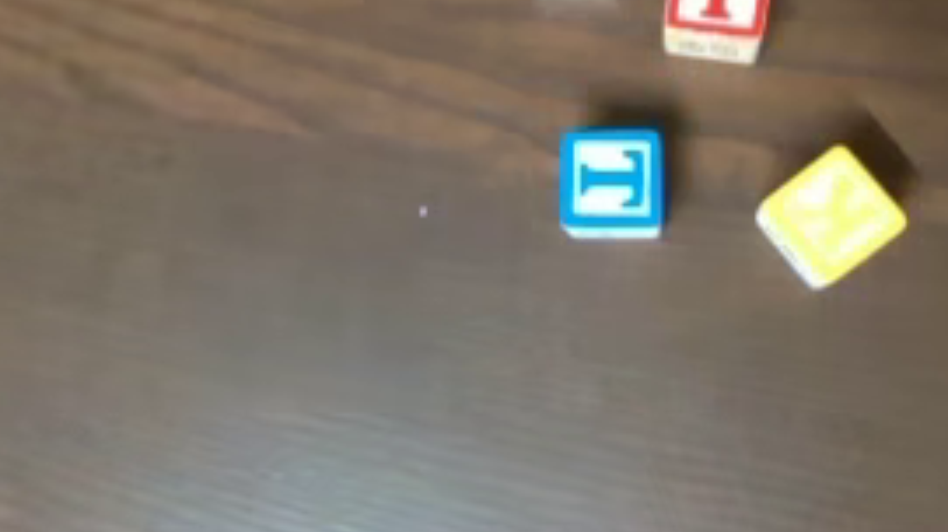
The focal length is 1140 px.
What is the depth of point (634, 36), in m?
0.382
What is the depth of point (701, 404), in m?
0.356
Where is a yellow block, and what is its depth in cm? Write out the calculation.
Position in the image: (834, 218)
Endpoints: (789, 254), (875, 182)
Size in the image = √((875 - 789)² + (254 - 182)²) = 112 px
Actual size ≈ 3.2 cm
Distance = focal length × actual size / size in the image = 1140 × 3.2 / 112 = 32.6 cm
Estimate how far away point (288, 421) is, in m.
0.384
